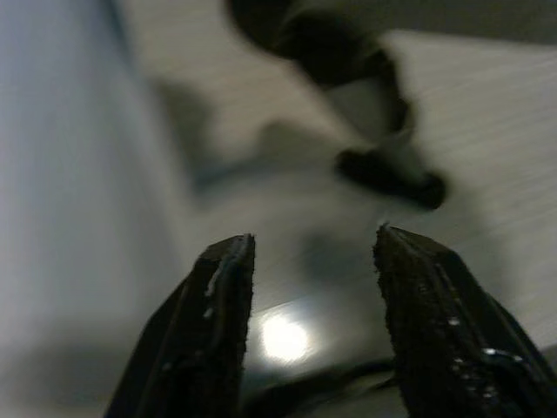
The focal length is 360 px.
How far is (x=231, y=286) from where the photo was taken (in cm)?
7.9

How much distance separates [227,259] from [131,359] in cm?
2.8

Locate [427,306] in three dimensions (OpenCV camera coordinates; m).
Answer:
(0.030, 0.020, 0.072)

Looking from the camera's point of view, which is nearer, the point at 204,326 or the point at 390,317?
the point at 204,326

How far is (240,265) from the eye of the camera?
0.287 feet

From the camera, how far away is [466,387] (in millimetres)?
62

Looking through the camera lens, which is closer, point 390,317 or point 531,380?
point 531,380

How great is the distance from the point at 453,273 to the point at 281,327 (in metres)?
0.47

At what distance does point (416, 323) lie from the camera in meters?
0.08

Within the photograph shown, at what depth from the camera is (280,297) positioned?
52.7cm

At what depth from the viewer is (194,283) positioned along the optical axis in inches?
2.94

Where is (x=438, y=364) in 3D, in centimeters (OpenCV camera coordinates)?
(3.0, 3.0, 6.8)

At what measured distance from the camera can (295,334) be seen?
1.684ft

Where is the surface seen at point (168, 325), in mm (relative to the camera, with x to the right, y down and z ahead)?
(-21, 22, 67)

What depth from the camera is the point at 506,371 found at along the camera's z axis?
0.196 feet

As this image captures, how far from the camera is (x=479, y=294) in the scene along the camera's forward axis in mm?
68

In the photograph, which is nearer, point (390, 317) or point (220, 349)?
point (220, 349)

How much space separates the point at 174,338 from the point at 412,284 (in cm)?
5.1

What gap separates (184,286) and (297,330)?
1.545ft

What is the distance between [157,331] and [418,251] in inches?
2.27
